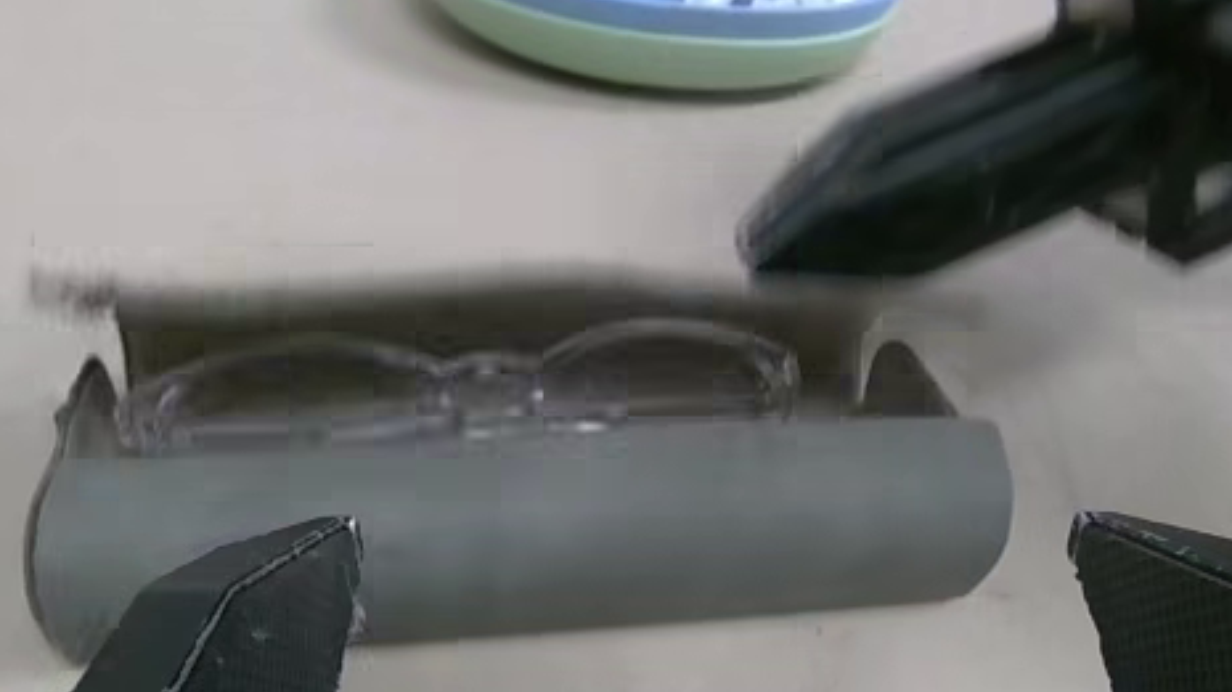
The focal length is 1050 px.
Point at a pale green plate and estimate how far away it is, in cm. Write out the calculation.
Location: (608, 54)
Edges: (448, 13), (850, 61)
Apparent size = √((850 − 448)² + (61 − 13)²) = 405 px
Real size ≈ 14.2 cm
Depth = focal length × real size ÷ apparent size = 1050 × 14.2 ÷ 405 = 36.8 cm
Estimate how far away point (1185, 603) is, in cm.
8.2
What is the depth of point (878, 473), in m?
0.17
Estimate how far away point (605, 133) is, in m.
0.33
